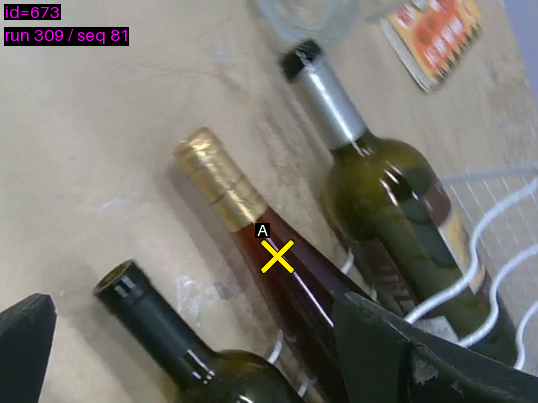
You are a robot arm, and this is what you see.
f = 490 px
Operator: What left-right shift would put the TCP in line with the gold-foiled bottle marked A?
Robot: 5.1cm right.
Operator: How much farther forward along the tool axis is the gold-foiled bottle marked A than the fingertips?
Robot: Around 10.9cm.
